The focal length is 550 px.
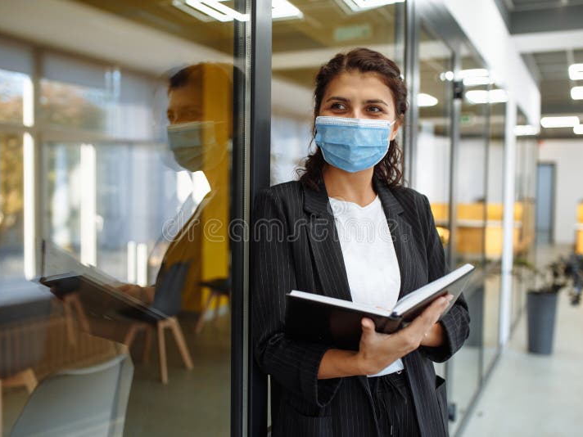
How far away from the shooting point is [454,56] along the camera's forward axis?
3.28m

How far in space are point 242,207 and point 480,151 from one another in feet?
11.5

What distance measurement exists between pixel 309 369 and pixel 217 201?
614 mm

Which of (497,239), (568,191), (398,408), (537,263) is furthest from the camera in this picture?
(568,191)

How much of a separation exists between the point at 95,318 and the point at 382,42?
6.07 feet

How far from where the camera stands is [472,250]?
4226 millimetres

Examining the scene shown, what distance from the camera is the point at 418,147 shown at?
2.69 metres

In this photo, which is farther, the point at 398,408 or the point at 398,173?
the point at 398,173

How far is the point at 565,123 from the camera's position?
13250 millimetres

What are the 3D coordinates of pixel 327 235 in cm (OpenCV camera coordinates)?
(8, 4, 122)

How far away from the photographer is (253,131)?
1.34 m

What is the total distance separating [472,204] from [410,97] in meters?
1.97

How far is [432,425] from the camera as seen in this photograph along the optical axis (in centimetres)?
131

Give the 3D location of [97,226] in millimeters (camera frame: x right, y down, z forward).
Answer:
(-2796, 112, 7830)

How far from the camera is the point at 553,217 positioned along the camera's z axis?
17793 millimetres

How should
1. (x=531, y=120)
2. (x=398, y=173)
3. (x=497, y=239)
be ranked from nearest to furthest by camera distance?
(x=398, y=173)
(x=497, y=239)
(x=531, y=120)

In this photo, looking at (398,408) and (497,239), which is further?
(497,239)

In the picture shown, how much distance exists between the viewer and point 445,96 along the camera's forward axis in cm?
323

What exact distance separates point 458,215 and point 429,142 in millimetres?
849

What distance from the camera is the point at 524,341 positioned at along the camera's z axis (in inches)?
245

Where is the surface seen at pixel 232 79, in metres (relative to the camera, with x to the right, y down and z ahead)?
(-0.15, -0.35, 1.39)

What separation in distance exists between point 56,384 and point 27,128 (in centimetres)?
690

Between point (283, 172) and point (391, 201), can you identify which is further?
point (283, 172)
